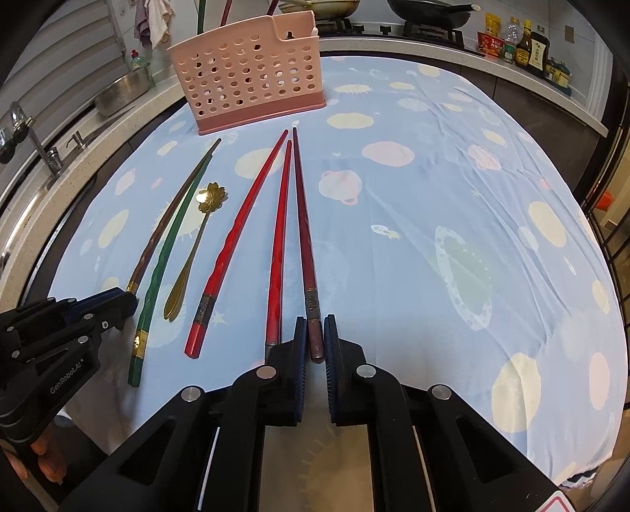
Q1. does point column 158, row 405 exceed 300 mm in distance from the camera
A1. No.

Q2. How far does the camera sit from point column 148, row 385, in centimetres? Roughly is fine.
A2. Around 11 cm.

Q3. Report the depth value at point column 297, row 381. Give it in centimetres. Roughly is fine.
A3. Around 8 cm.

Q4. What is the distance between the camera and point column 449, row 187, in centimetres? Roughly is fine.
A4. Around 17 cm.

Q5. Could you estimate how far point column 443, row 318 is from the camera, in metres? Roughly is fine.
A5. Around 0.12 m.

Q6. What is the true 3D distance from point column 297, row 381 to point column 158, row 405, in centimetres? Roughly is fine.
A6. Around 10 cm.

